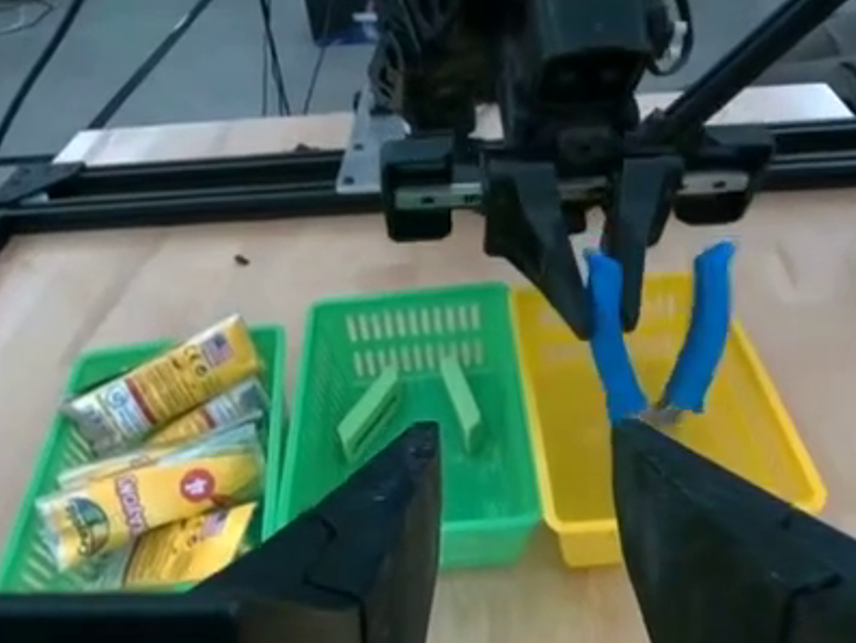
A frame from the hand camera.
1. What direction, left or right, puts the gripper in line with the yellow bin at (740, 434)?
right
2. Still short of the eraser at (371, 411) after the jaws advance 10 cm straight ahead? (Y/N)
Y
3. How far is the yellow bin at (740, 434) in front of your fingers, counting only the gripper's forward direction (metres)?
0.209 m from the fingertips.
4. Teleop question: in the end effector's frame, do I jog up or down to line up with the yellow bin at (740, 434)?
Go down.
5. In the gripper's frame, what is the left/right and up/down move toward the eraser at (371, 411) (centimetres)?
Move 5.7 cm left and 11.9 cm down.
